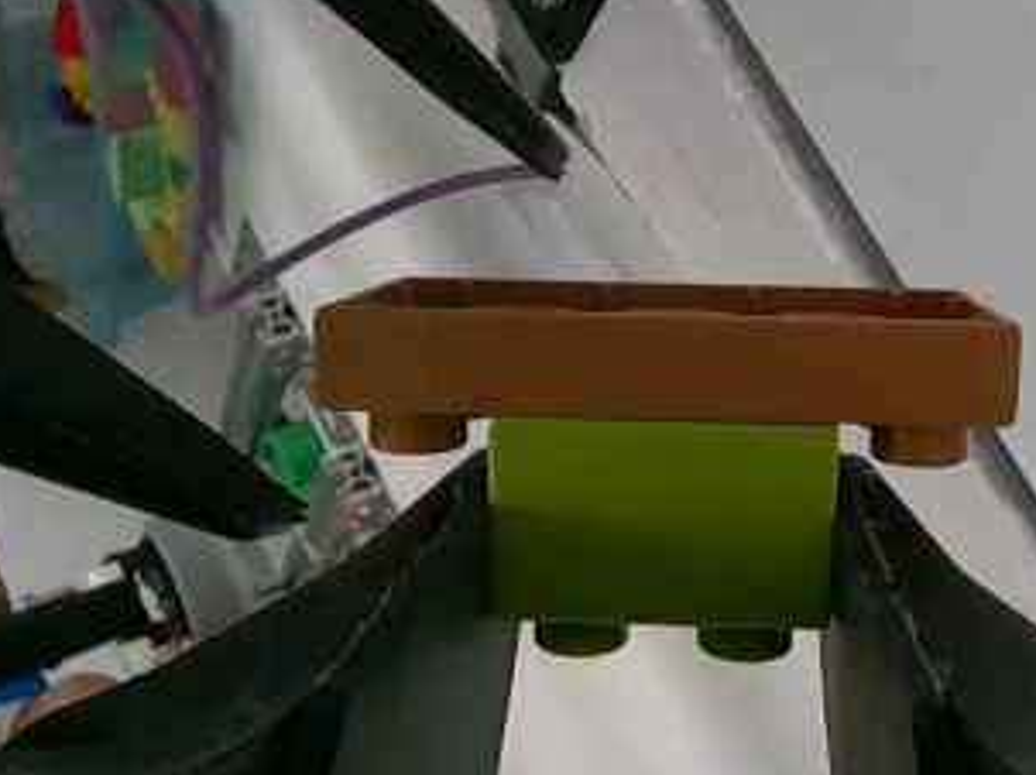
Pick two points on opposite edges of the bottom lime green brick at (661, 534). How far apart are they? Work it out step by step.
Actual size ≈ 1.8 cm
Endpoints: (660, 621), (664, 425)
Size in pixels = √((664 - 660)² + (621 - 425)²) = 196 px
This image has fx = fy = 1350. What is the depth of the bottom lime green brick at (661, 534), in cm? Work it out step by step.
Distance = focal length · actual size / size in pixels = 1350 · 1.8 / 196 = 12.4 cm
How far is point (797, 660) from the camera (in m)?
0.543
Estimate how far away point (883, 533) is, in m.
0.113
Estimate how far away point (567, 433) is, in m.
0.122
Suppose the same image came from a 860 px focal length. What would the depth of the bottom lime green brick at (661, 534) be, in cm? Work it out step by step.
Distance = focal length · actual size / size in pixels = 860 · 1.8 / 196 = 7.9 cm
